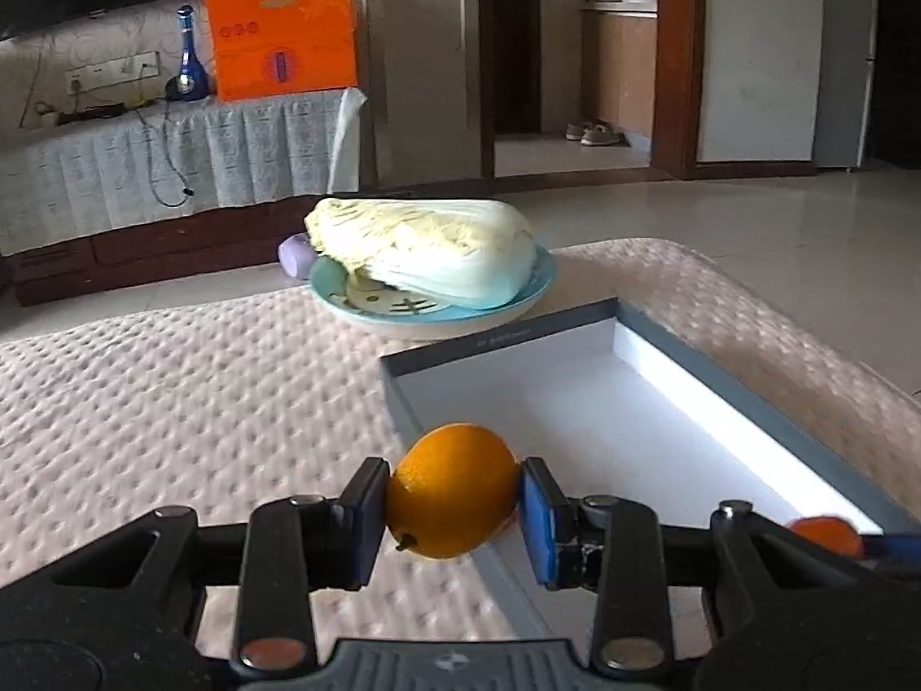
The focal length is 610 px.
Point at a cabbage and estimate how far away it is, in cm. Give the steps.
Location: (471, 254)
Opposite edges: (419, 293), (421, 200)
Size in pixels = √((421 − 419)² + (293 − 200)²) = 93 px
Actual size ≈ 7.6 cm
Depth = focal length × actual size ÷ size in pixels = 610 × 7.6 ÷ 93 = 49.8 cm
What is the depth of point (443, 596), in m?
0.262
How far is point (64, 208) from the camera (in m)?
1.538
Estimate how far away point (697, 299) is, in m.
0.509
